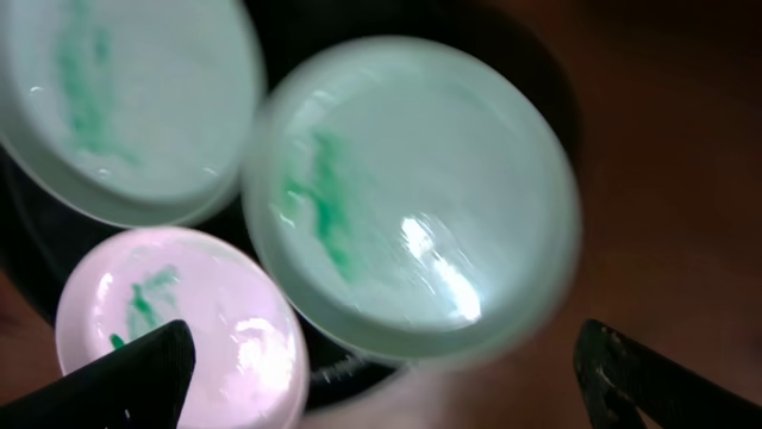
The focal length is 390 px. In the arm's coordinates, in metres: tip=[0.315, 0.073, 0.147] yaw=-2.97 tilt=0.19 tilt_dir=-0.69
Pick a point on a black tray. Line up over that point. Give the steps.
Black tray: pixel (49, 236)
Going straight down, the gripper lands at: (409, 203)
Error right in the image ≈ -0.271 m
Error up in the image ≈ -0.039 m
Image right, in the arm's axes = (cos(yaw), sin(yaw)) = (cos(-2.97), sin(-2.97)) = (-0.985, -0.171)
Image up, in the arm's axes = (-sin(yaw), cos(yaw)) = (0.171, -0.985)
Move = error right · image right + error up · image up = -0.271 · (-0.985, -0.171) + (-0.039) · (0.171, -0.985) = (0.260, 0.085) m
New position = tip + move = (0.315, 0.073) + (0.260, 0.085) = (0.575, 0.158) m
Distance to move = √(0.260² + 0.085²) = 0.274 m
Lined up before moving (within 0.02 m)? 0.274 ≥ 0.02, so no
